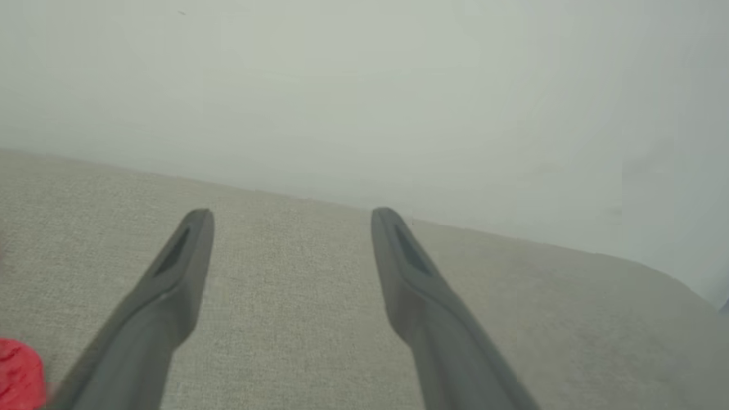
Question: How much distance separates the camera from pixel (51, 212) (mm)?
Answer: Pixel (51, 212) sits 309 mm from the camera.

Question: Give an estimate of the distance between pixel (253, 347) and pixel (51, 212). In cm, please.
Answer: Pixel (51, 212) lies at a distance from pixel (253, 347) of about 21.9 cm.

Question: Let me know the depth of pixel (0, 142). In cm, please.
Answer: Relative to the camera, pixel (0, 142) sits at a depth of 51.0 cm.

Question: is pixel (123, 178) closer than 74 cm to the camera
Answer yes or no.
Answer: yes

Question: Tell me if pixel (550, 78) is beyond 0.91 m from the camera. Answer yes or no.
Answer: no

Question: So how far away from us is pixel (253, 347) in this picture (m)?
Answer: The depth of pixel (253, 347) is 0.266 m.

